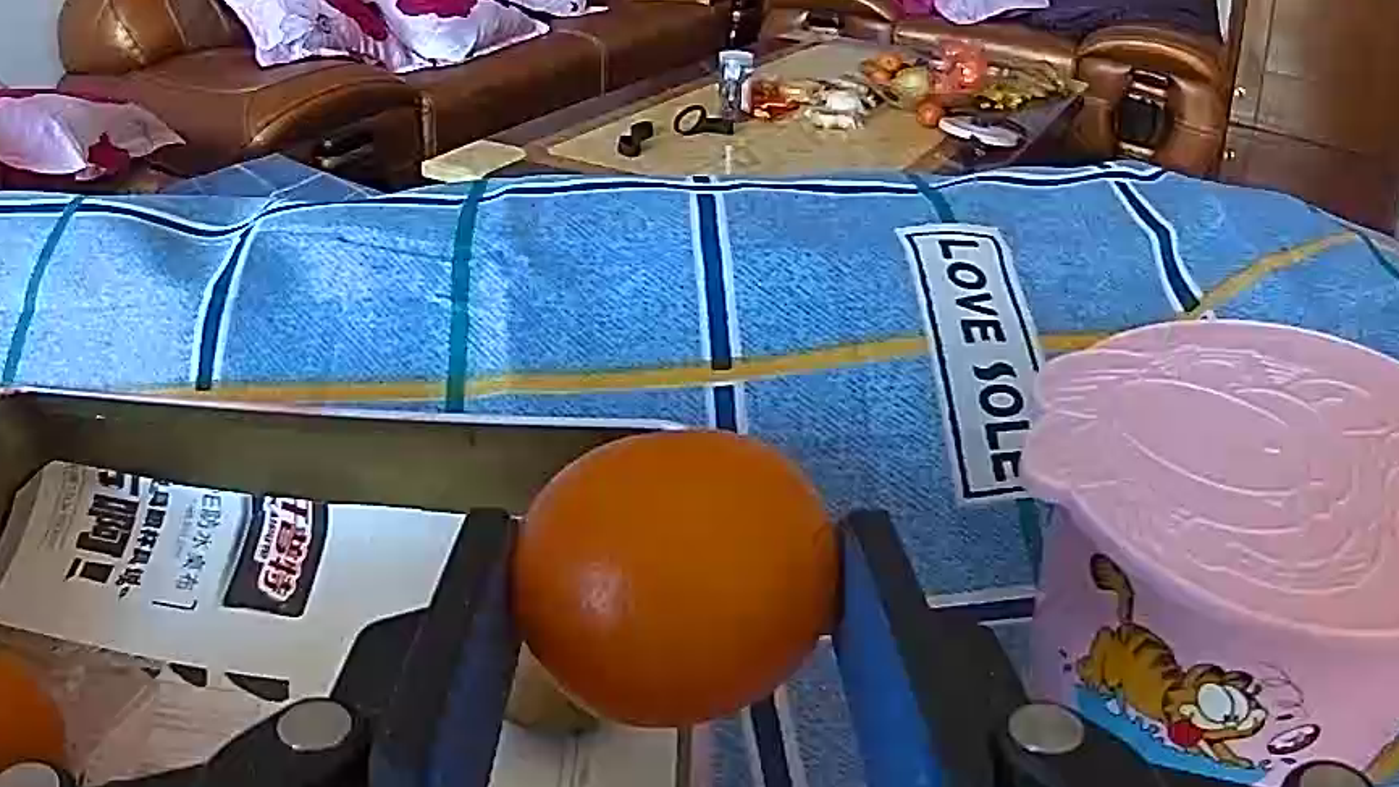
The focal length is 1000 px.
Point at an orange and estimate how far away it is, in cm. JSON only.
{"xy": [679, 555], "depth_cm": 10.4}
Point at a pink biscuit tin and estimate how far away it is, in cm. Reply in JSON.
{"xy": [1281, 534], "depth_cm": 13.7}
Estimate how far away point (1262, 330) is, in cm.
19.7
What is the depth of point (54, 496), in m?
0.24
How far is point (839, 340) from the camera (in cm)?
28.7
